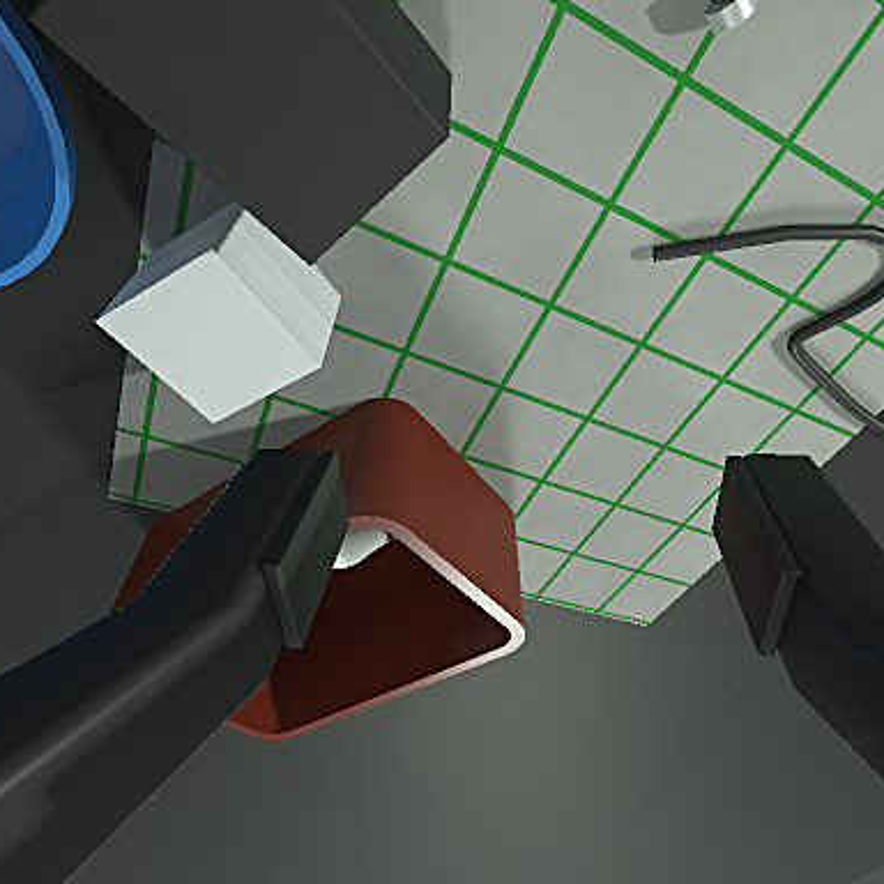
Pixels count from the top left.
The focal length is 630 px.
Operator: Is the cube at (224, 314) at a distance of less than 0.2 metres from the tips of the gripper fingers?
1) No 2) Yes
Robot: 2) Yes
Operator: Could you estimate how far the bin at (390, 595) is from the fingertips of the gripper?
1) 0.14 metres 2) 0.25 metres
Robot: 2) 0.25 metres
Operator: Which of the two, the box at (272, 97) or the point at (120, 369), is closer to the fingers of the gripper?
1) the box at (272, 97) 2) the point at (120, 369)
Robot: 1) the box at (272, 97)
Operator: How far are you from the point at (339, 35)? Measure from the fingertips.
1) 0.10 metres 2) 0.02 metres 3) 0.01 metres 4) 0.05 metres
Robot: 1) 0.10 metres
